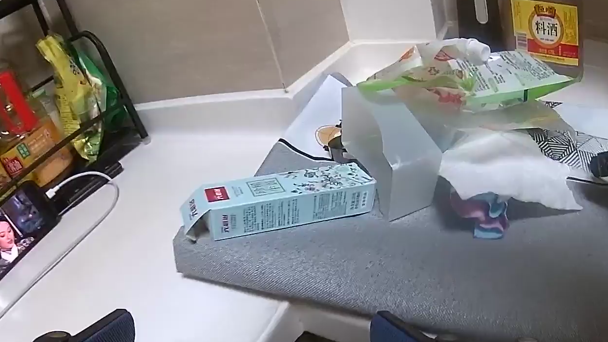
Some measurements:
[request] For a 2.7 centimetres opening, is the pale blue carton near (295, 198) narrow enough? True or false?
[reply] false
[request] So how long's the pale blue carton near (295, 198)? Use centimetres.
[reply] 15.0 centimetres
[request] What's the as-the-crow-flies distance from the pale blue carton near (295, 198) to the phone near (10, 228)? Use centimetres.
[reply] 40.1 centimetres
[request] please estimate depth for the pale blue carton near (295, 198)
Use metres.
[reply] 0.264 metres
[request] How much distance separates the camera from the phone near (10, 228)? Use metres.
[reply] 0.422 metres
